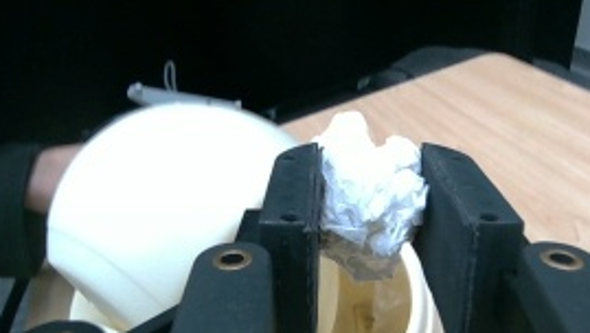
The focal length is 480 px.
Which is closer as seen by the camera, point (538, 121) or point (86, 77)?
point (538, 121)

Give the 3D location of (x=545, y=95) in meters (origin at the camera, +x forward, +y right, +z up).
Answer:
(0.525, 0.288, 0.082)

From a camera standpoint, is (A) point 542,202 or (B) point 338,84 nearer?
(A) point 542,202

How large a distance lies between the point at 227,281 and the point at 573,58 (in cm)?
196.2

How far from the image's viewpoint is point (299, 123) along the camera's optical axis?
58.1 centimetres

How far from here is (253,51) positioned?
4.152 ft

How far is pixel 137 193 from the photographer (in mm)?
147

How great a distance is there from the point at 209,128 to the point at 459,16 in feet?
4.810

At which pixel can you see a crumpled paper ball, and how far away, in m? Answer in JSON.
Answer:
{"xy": [371, 189], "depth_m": 0.091}

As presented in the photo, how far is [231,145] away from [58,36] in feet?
3.428

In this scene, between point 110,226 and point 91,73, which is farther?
point 91,73

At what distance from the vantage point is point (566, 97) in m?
0.514

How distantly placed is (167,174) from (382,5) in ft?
4.292

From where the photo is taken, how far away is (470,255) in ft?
0.236

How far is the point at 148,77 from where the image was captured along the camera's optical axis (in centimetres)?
118.4

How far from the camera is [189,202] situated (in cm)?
14.6

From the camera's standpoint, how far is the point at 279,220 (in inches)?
2.91

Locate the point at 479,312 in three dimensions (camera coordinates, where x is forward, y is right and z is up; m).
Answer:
(0.075, 0.029, -0.023)
